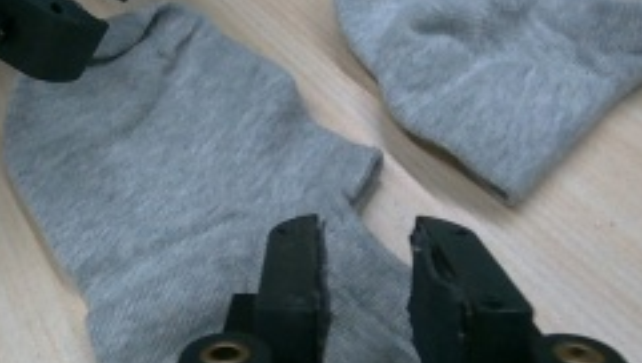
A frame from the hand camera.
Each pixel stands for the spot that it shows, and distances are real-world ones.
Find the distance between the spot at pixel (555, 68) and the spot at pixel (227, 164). around 9.2 centimeters
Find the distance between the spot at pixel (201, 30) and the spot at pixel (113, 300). around 9.1 centimeters
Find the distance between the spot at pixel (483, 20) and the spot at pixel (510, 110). around 3.2 centimeters
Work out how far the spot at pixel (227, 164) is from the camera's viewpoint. around 15.7 centimeters
